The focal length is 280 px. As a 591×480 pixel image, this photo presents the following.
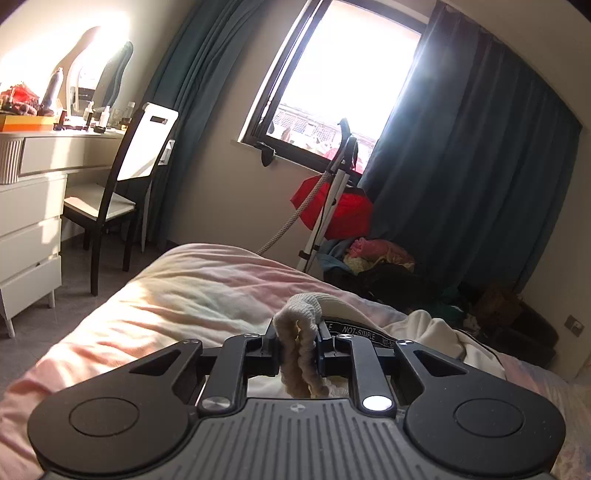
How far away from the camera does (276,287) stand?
0.554 meters

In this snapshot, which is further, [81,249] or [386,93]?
[386,93]

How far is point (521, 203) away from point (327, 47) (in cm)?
171.6

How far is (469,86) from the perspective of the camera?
1262mm

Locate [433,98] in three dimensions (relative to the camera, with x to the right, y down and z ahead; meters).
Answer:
(0.806, -0.948, 1.303)

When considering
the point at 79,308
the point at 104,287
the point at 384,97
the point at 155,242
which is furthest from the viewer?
the point at 155,242

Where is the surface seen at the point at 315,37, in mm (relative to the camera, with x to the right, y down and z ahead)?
(113, -1470, 1409)

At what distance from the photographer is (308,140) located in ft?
5.449

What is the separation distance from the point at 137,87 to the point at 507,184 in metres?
2.483

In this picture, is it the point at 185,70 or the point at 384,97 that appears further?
the point at 384,97

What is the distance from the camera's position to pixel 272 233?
1696mm

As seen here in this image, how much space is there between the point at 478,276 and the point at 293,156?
4.910 feet

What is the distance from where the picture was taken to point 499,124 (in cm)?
129.5

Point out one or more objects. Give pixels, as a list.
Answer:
- ribbed cream cuff [301, 364]
- black side tape [360, 328]

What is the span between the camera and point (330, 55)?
4.750 feet

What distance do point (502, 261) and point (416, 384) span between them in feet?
6.888

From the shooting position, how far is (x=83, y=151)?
0.748 metres

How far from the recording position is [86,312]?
955mm
